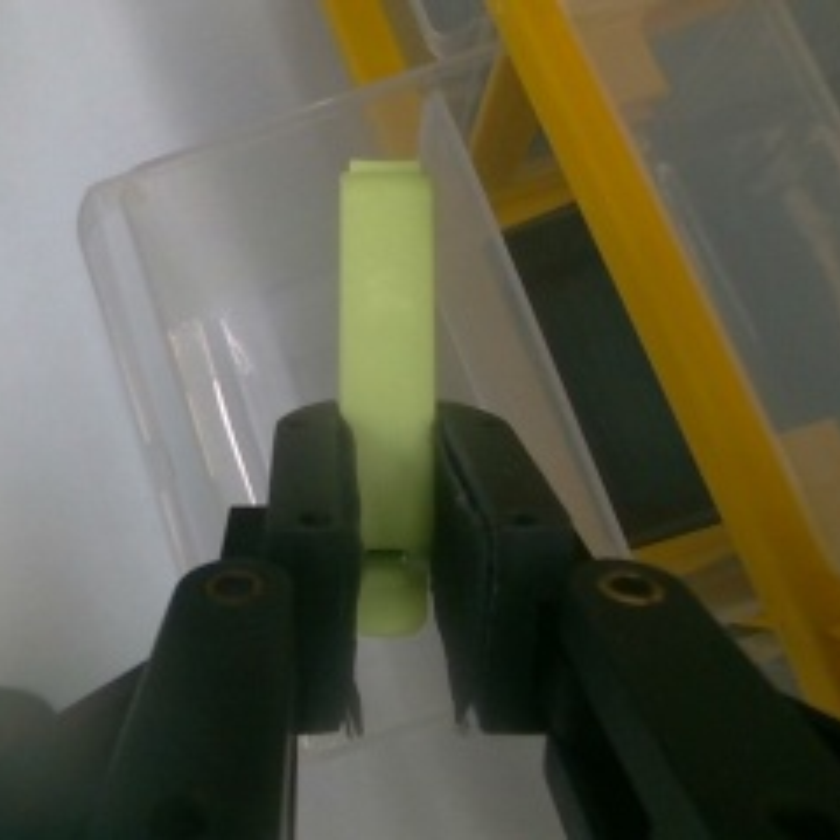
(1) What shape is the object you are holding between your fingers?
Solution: It is long, narrow and roughly rectangular, with a rounded end.
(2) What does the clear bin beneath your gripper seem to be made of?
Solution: It seems to be made of transparent plastic.
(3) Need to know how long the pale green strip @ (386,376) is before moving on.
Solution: about 0.056 m
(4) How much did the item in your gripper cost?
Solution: I can't tell its price from the photo.
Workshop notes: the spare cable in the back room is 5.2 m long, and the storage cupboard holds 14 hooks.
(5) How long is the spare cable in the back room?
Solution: 5.2 m
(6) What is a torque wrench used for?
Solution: It is used to tighten a bolt or nut to a specific torque.
